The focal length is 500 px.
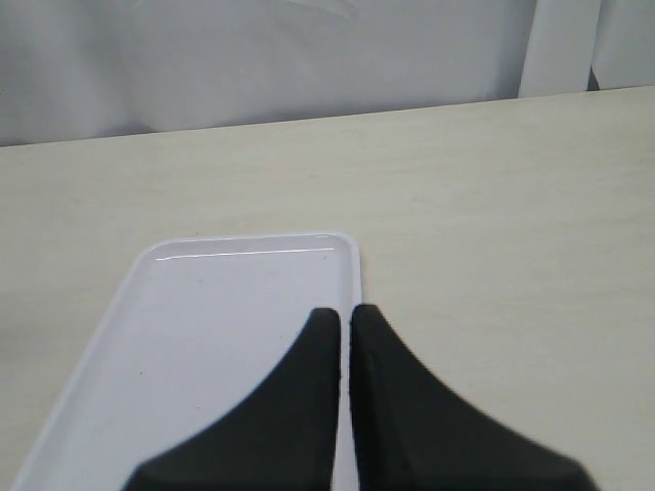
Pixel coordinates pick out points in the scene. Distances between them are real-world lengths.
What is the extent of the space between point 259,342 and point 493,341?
16.4 cm

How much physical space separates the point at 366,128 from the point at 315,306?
13.16 inches

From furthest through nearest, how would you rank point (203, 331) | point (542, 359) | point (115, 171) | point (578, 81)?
point (578, 81)
point (115, 171)
point (203, 331)
point (542, 359)

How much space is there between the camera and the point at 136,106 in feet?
2.26

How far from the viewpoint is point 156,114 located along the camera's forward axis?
2.287 ft

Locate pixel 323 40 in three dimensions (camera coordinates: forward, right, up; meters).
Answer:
(0.662, -0.003, 0.242)

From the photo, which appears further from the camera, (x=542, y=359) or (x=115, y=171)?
(x=115, y=171)

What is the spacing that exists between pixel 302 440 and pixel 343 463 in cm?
24.9

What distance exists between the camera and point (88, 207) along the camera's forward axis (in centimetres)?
54.1

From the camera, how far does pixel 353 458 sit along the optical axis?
0.944 ft

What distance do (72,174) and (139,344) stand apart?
32.7 cm

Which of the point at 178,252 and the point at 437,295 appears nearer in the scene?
the point at 437,295

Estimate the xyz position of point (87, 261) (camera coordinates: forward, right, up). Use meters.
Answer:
(0.462, -0.217, -0.033)

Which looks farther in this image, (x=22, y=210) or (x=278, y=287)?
(x=22, y=210)

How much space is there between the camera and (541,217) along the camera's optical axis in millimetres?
463

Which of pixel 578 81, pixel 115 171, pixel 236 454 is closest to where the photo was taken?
pixel 236 454

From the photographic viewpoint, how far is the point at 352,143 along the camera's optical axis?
622 millimetres

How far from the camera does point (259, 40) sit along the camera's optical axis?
2.152 ft

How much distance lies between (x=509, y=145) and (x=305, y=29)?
0.29 metres

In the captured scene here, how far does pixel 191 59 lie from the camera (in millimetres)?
661

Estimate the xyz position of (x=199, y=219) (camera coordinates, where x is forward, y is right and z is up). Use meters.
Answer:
(0.505, -0.128, 0.006)

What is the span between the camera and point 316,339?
97 millimetres

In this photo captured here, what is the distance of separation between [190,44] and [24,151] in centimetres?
26.5
